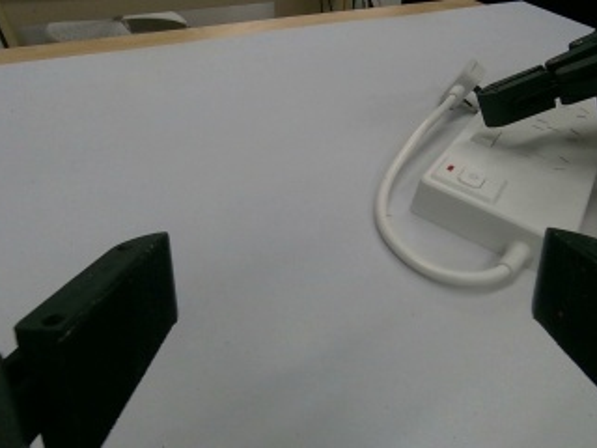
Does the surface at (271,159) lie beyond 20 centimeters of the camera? Yes
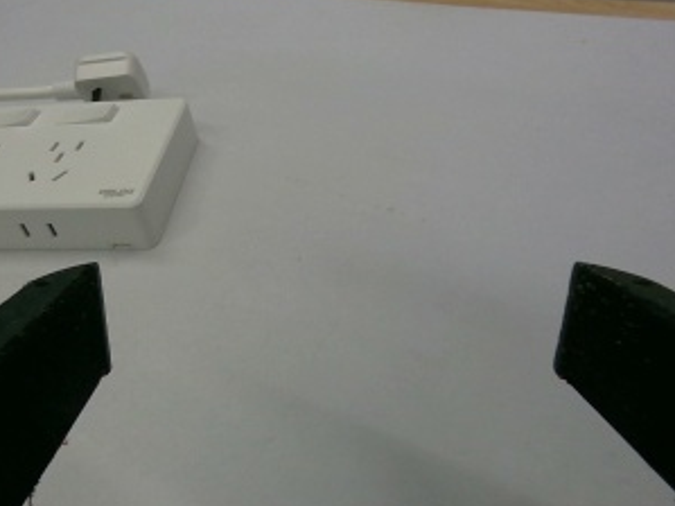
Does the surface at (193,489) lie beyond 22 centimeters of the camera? No
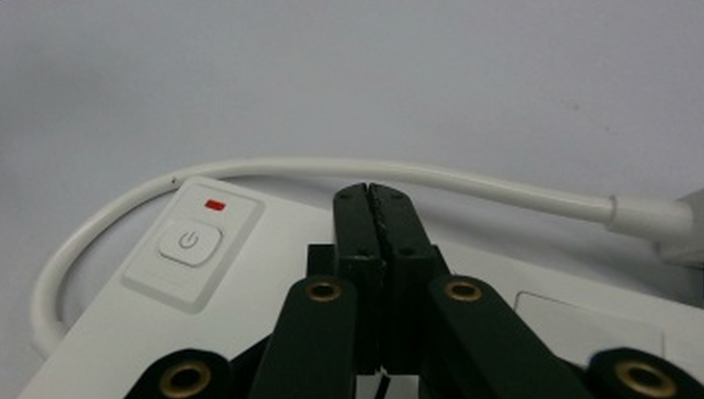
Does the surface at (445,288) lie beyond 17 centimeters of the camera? No
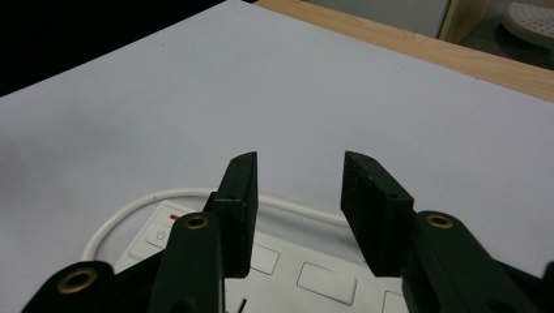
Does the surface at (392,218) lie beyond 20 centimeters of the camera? No
